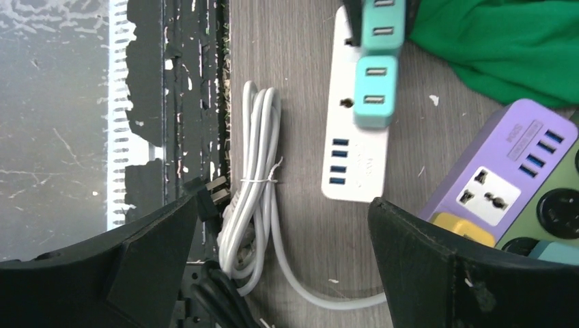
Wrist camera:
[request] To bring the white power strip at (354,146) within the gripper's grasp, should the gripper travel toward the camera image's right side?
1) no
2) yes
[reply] 2)
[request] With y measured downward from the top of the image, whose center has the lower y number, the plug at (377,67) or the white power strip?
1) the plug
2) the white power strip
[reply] 1)
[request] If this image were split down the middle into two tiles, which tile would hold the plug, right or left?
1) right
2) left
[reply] 1)
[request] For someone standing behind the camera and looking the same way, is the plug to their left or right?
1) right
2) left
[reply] 1)
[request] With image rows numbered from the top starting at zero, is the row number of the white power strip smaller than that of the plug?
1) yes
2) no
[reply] 2)
